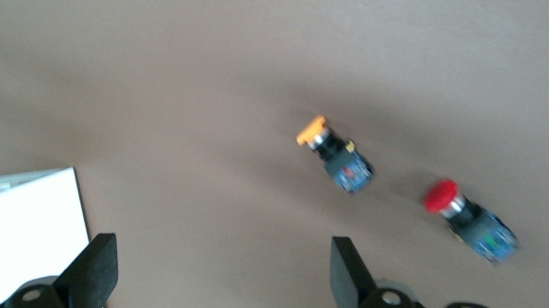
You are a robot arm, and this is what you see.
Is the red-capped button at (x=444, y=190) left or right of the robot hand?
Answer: right
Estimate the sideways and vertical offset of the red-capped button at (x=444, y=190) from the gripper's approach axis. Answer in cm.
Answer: 20.1 centimetres right; 3.8 centimetres down
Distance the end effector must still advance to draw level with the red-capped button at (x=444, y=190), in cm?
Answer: roughly 18.4 centimetres
